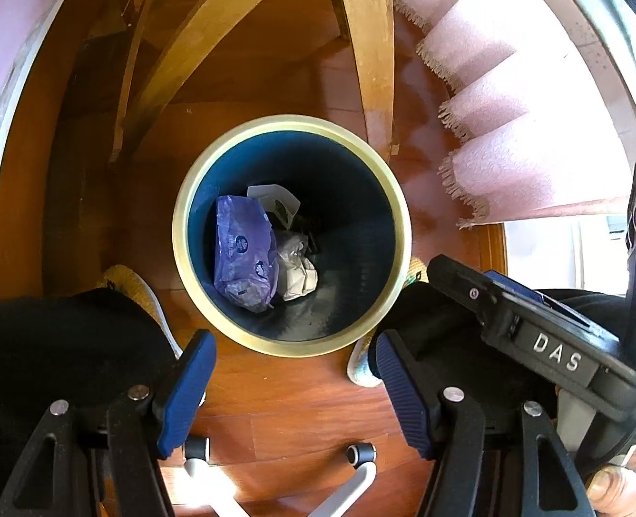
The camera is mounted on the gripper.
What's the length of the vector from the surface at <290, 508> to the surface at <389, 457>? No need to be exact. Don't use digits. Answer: ten inches
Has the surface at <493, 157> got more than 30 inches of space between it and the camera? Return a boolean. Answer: false
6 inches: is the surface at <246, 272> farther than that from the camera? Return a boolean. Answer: true
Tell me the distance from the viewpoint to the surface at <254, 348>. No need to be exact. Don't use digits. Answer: ten inches
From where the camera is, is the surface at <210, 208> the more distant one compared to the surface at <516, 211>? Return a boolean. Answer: false
